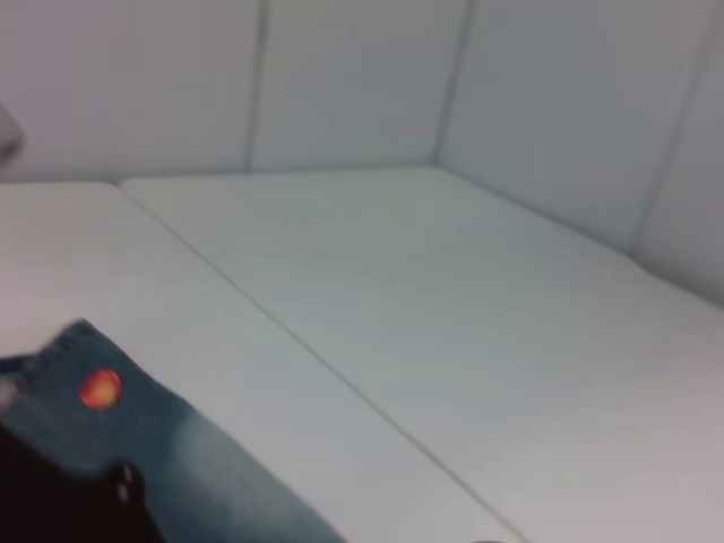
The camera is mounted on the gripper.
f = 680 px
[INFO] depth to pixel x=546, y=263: 83.6 centimetres
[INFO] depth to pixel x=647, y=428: 55.3 centimetres
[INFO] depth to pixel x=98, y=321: 54.4 centimetres
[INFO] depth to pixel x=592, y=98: 91.6 centimetres
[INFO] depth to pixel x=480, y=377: 57.1 centimetres
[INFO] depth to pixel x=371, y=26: 96.3 centimetres
